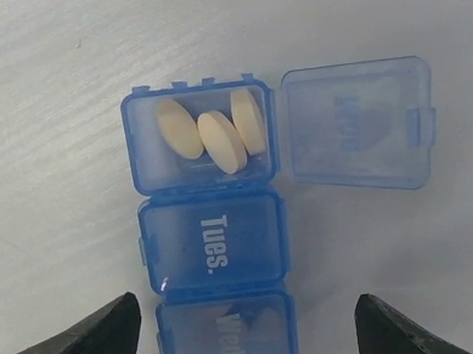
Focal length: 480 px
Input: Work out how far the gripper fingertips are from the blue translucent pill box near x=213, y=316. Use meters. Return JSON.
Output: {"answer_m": 0.015}
